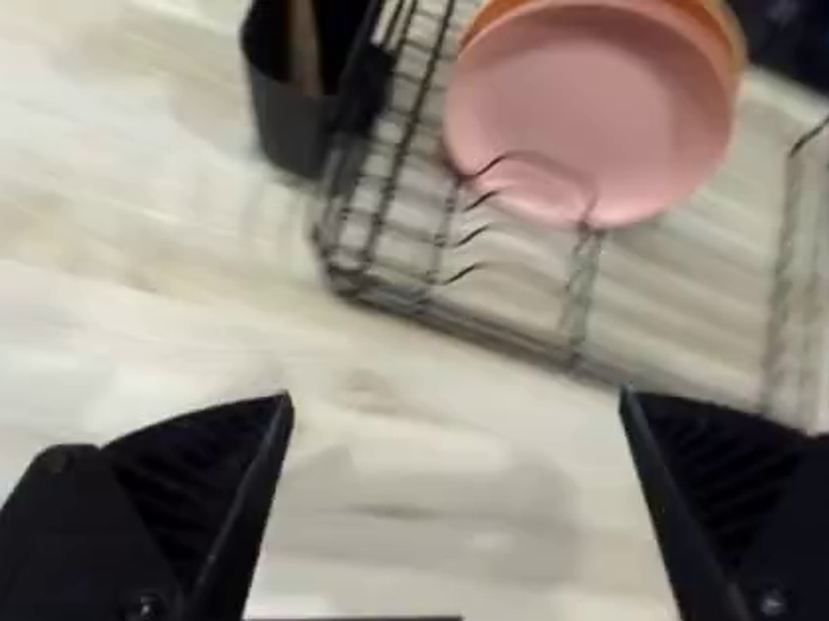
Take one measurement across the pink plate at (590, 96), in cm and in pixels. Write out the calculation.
Real size ≈ 17.4 cm
Opposite edges: (445, 114), (730, 114)
Apparent size = 730 - 445 = 285 px
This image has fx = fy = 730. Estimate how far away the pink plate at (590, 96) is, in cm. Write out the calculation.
Distance from the camera = focal length * real size / apparent size = 730 * 17.4 / 285 = 44.6 cm
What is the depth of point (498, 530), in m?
0.463
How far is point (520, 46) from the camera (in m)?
0.438
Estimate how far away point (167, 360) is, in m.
0.426
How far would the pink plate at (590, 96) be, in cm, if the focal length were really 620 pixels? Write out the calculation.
Distance from the camera = focal length * real size / apparent size = 620 * 17.4 / 285 = 37.9 cm
